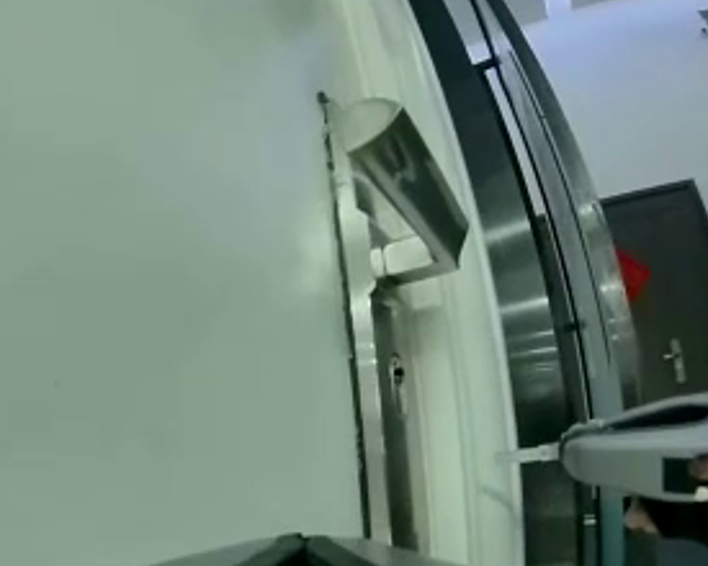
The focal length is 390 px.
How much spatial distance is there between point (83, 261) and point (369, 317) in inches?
5.92

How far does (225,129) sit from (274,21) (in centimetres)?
13.4

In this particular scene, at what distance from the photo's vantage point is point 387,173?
143mm

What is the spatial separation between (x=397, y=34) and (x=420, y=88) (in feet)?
0.28

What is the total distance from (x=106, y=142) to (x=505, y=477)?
0.34 metres

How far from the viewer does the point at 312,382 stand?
0.17 meters

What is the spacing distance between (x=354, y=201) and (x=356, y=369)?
102 millimetres

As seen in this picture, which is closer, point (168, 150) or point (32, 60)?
point (32, 60)

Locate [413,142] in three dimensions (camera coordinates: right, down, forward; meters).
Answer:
(0.022, -0.050, 0.138)

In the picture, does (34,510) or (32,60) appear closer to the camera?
(34,510)

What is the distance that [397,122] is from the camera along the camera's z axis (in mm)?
127

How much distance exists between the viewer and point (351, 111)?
12.9cm

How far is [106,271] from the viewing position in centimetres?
9.7

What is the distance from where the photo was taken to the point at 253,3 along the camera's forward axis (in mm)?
223

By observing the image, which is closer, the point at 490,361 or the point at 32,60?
the point at 32,60

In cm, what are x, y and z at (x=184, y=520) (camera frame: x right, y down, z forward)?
(-4.9, 7.0, 9.4)

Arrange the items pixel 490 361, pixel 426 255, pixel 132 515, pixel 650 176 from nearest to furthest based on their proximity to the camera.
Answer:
pixel 132 515 → pixel 426 255 → pixel 490 361 → pixel 650 176

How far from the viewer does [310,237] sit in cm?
20.4

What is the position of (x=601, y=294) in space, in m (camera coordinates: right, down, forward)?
(0.361, 0.009, 0.532)

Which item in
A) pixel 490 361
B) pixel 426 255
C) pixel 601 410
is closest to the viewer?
pixel 426 255

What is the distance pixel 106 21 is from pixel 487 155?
60.8cm

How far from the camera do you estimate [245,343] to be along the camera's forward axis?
0.461 feet

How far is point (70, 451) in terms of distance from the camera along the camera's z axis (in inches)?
2.86
